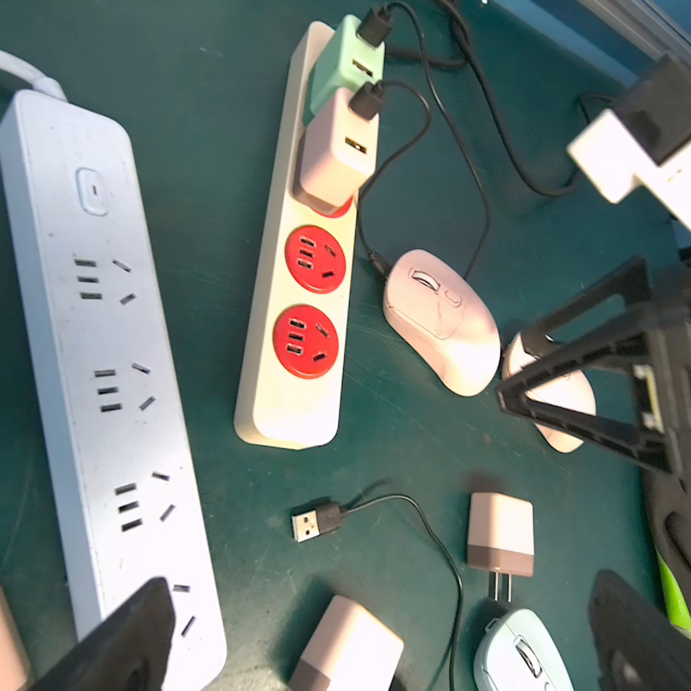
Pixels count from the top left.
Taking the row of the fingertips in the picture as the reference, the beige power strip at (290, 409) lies above it.
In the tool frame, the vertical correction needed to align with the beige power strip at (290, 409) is 3.9 cm down.
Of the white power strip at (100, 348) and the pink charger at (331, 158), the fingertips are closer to the white power strip.
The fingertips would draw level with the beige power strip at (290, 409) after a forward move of 10.9 cm.
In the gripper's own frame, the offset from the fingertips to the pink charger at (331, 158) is 2.3 cm to the left, 6.2 cm up and 15.3 cm forward.
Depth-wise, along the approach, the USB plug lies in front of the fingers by 10.2 cm.
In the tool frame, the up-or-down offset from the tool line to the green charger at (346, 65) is 9.9 cm up.
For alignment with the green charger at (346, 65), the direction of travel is left.
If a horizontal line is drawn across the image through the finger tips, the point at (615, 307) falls above it.
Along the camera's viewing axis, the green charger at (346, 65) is 21.3 cm out.
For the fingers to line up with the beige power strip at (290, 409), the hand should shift 4.3 cm to the left.
